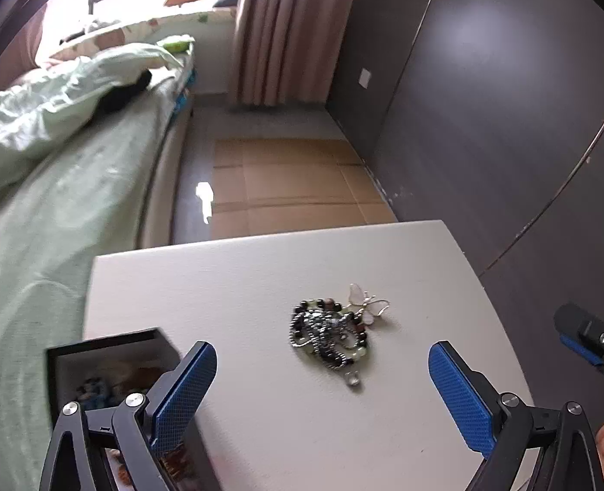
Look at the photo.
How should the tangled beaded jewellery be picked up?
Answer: Grip the whole bundle gently and lift it slowly so that no strands snag or break.
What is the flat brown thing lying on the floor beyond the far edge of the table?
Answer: A sheet of cardboard
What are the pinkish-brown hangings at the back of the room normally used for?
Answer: Covering a window
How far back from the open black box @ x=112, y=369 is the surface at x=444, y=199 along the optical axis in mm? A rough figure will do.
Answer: Estimated 585 millimetres.
